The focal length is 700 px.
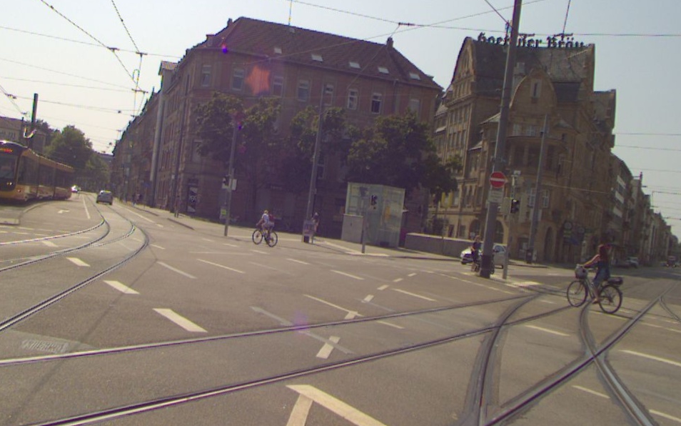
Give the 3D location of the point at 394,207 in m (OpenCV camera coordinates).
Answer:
(3.75, -0.36, 51.81)

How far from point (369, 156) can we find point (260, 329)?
174ft

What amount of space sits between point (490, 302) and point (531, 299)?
156 inches

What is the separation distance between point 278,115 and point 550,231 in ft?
124

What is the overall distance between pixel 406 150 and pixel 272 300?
54562 mm

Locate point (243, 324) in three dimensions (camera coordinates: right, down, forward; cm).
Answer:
(-127, 140, 911)

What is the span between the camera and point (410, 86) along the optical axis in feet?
238

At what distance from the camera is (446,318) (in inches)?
518

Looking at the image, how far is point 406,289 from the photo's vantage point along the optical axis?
1796 cm

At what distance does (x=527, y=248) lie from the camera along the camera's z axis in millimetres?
76494

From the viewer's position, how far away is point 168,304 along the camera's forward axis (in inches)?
379

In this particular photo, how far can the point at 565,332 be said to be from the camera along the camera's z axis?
13.6m

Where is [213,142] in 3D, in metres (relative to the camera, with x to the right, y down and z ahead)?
(-10.36, -5.50, 56.54)

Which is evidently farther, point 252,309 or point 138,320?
point 252,309

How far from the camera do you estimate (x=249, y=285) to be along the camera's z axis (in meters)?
13.3

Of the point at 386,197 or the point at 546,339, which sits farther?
the point at 386,197

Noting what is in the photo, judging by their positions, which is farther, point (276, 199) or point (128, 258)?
point (276, 199)

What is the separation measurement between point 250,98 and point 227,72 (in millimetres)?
3239

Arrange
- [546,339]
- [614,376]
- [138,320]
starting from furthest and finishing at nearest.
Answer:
[546,339] > [614,376] > [138,320]

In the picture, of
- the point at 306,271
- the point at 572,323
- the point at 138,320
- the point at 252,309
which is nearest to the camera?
the point at 138,320

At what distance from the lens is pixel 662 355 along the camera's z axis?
1214cm

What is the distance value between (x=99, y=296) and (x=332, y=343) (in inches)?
138

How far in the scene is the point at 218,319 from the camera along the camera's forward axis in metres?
9.20
